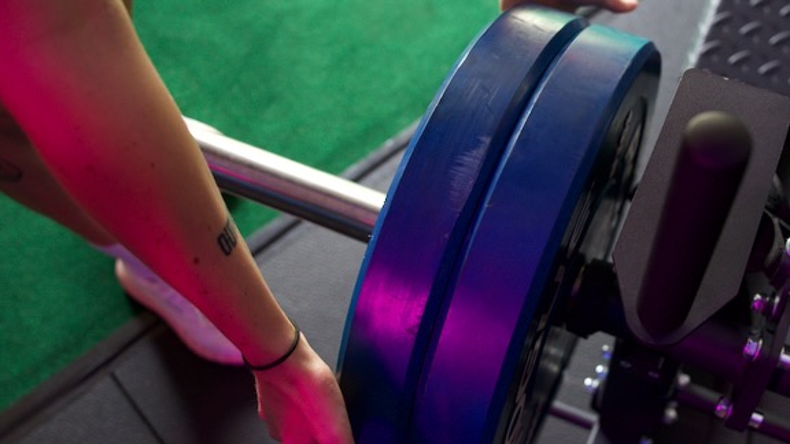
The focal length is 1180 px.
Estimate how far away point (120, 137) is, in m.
0.779
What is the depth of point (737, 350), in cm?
99.8
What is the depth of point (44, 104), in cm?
75.9
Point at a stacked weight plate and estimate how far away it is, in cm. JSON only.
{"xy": [491, 259], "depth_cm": 90.9}
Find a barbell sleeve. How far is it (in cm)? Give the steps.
Pixel: (288, 184)
Endpoints: (187, 126), (375, 221)
Span in pixels = sqrt((375 - 187)^2 + (221 - 126)^2) = 211 px
Real span: about 19.5 cm
Depth = focal length * real span / span in pixels = 1180 * 19.5 / 211 = 109.1 cm
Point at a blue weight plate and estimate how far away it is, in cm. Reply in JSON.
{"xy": [525, 277], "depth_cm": 90.0}
